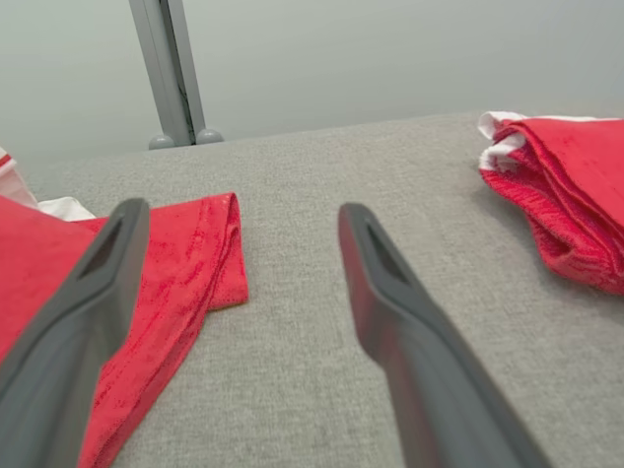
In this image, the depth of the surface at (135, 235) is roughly 4 inches.
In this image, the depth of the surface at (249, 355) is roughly 8 inches.
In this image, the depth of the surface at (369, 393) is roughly 7 inches.
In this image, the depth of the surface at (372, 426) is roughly 7 inches.
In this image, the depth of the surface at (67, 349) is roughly 3 inches.
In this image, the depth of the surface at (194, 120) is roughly 26 inches.
